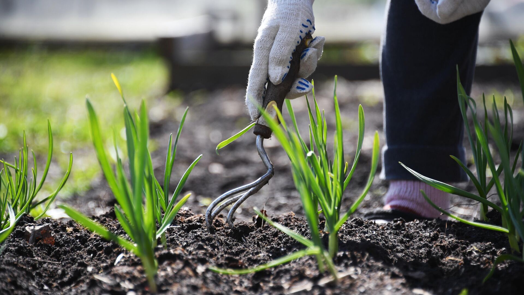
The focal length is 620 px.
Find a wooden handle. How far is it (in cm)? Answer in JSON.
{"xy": [280, 90], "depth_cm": 89.1}
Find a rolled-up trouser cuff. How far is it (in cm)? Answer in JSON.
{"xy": [423, 162], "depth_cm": 108.0}
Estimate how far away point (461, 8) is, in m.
0.931
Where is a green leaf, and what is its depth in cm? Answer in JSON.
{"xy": [271, 263], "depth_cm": 72.6}
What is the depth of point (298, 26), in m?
0.907
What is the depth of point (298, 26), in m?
0.907
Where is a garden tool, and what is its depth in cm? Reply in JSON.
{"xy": [262, 134], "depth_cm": 87.4}
